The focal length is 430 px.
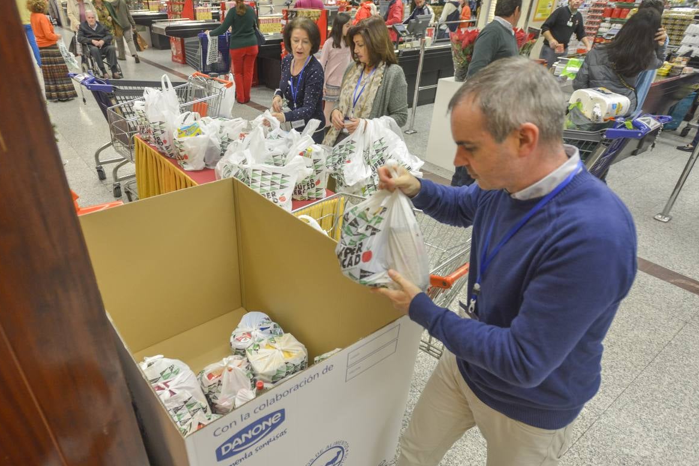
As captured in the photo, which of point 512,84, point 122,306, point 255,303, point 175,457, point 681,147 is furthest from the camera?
point 681,147

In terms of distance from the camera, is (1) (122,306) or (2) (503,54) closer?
(1) (122,306)

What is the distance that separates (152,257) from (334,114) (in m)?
1.62

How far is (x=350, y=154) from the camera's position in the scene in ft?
7.79

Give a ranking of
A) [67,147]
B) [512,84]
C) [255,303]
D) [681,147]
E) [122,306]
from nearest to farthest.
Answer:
[512,84]
[122,306]
[255,303]
[67,147]
[681,147]

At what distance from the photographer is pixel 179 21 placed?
10000mm

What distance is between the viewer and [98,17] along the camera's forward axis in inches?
334

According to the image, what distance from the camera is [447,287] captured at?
50.1 inches

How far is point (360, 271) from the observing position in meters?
1.25

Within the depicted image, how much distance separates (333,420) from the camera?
1.28m

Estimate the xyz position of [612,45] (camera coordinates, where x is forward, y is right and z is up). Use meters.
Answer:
(3.43, 2.13, 1.52)

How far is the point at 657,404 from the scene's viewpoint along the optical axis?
226 centimetres

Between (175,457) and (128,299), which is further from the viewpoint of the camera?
(128,299)

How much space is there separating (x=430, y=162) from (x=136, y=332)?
3.88 meters

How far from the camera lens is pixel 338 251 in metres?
1.33

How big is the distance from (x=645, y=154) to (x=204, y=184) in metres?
6.06

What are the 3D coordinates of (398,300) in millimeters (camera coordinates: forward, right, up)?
(1119, 128, -176)

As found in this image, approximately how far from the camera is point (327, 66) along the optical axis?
441 centimetres

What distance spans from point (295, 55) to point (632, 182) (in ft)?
13.5

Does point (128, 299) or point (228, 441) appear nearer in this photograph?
point (228, 441)

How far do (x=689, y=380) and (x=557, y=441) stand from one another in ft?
6.01

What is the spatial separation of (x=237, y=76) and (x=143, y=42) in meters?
5.29

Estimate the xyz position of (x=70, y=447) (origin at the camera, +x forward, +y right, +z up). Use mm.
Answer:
(756, -479, -369)
